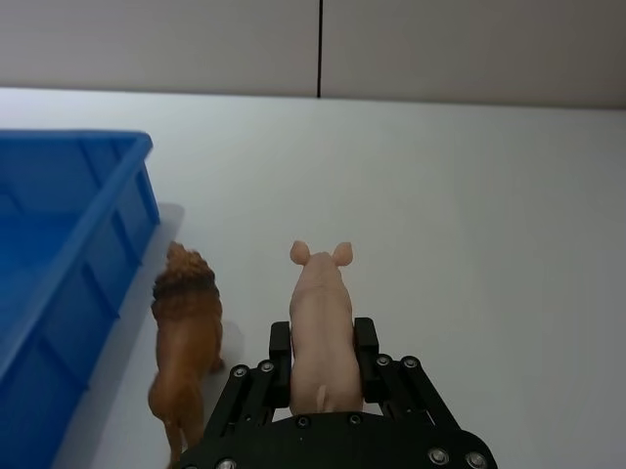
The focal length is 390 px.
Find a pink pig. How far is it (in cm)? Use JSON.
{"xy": [322, 283], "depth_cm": 17.3}
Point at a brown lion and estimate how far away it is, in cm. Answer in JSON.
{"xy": [186, 322], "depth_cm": 18.2}
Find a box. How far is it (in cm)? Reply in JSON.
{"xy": [59, 283], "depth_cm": 17.7}
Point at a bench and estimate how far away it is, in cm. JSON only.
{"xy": [469, 194], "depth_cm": 35.2}
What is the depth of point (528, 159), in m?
0.398
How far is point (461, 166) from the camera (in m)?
0.387
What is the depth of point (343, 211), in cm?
33.2
